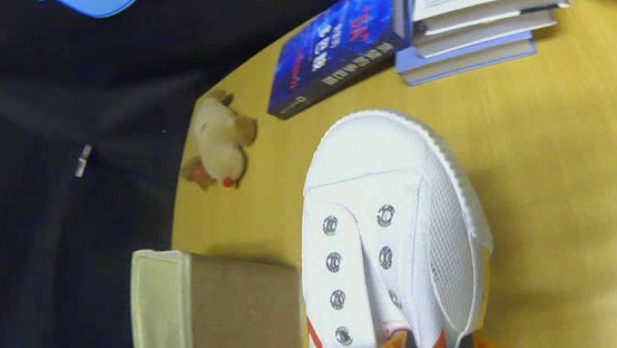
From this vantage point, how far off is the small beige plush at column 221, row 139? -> 25.4 inches.
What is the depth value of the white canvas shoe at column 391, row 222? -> 5.6 inches.
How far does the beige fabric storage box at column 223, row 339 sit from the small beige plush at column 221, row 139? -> 15.7 inches.
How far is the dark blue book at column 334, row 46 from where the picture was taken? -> 19.1 inches.
